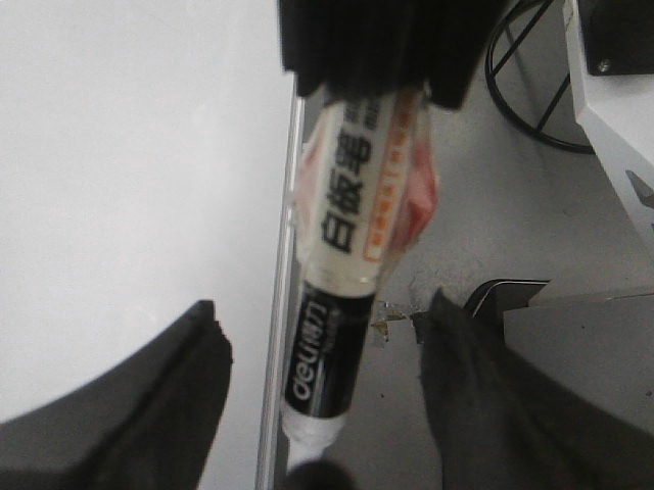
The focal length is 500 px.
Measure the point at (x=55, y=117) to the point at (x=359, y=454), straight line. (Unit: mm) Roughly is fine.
929 mm
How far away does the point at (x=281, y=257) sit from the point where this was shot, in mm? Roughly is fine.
445 mm
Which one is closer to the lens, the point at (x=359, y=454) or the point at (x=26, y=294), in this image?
The point at (x=26, y=294)
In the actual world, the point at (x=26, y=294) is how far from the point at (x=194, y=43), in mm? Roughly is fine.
230 mm
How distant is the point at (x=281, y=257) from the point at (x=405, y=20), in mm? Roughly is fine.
383 mm
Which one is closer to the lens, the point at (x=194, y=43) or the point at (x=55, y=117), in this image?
The point at (x=55, y=117)
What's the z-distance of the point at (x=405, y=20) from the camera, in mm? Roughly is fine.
70 mm
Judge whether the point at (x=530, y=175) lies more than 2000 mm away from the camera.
Nope
